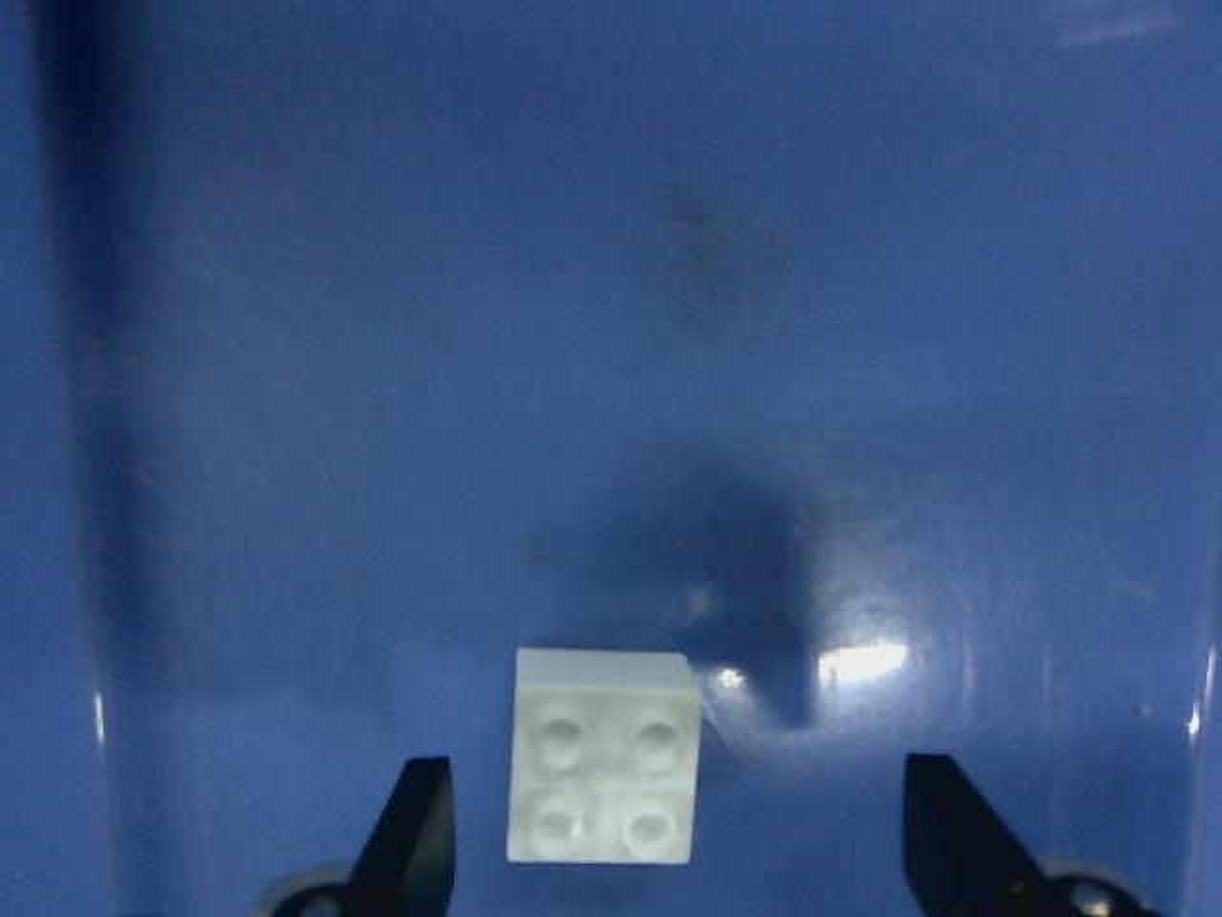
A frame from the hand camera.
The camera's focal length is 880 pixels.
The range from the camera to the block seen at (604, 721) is 158 millimetres.
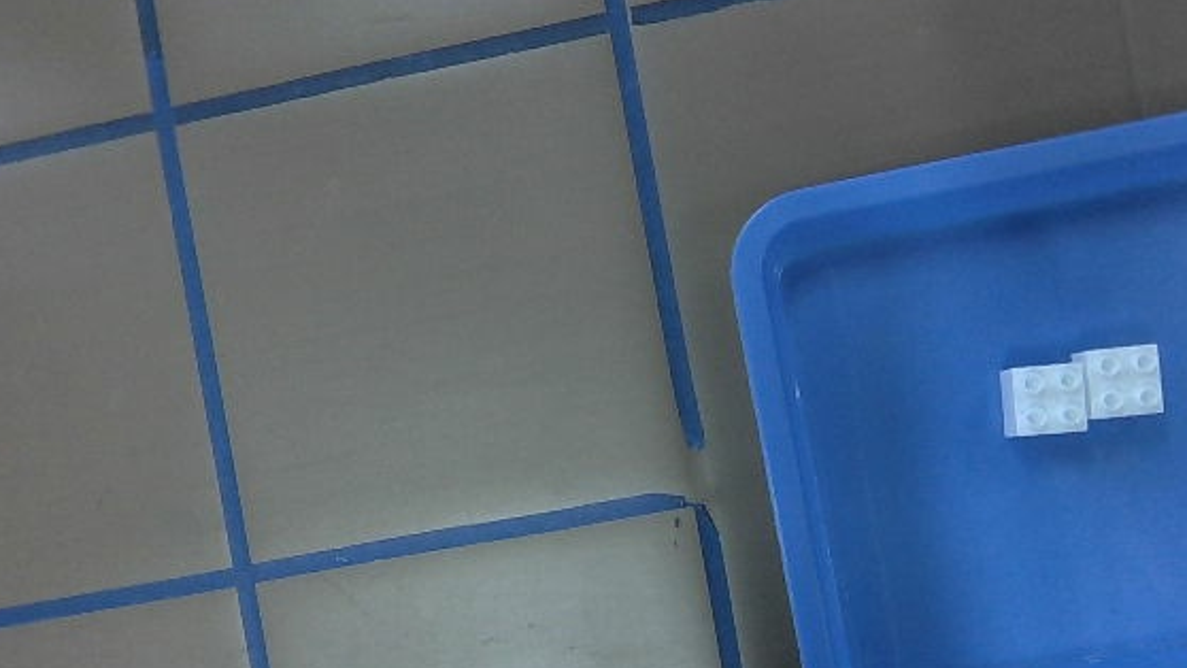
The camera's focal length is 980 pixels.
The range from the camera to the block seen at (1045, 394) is 458 millimetres.
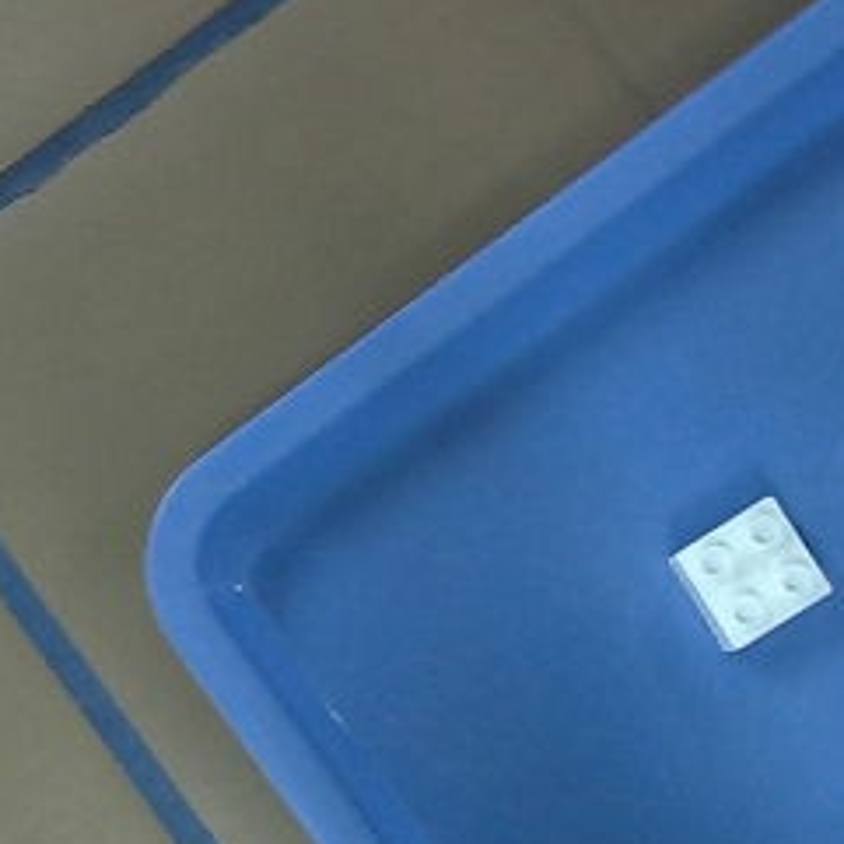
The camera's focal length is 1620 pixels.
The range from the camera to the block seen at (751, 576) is 478 millimetres.
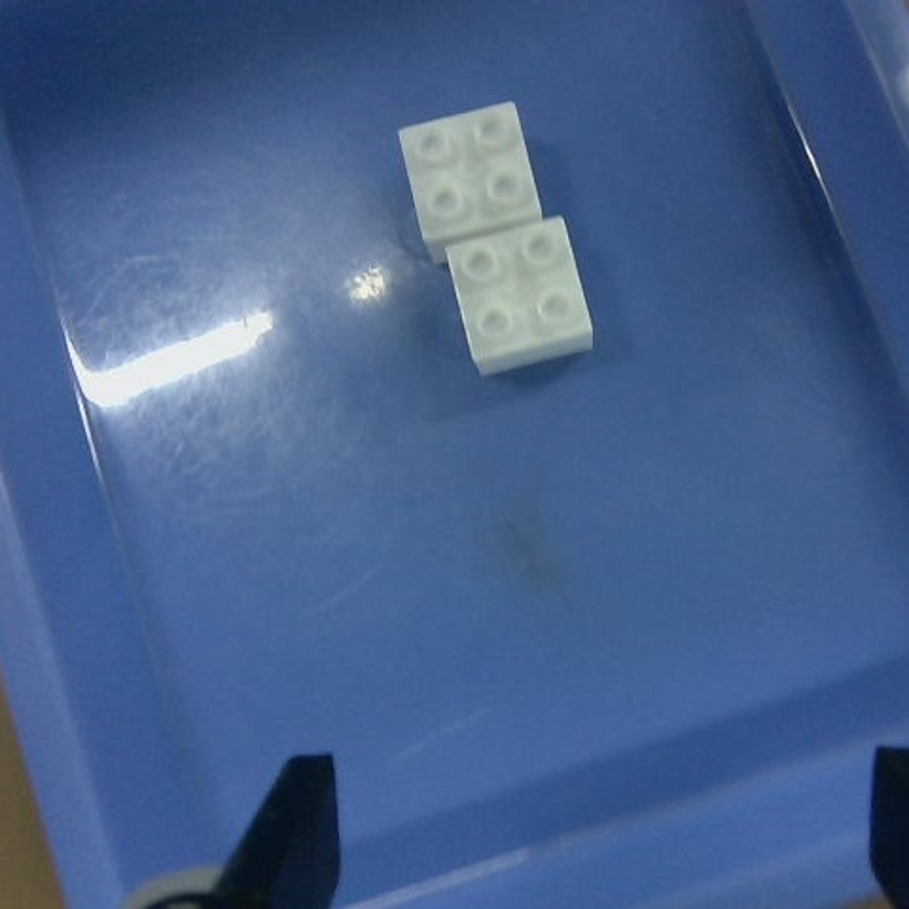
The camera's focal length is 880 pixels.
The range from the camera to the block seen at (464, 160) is 232 millimetres.
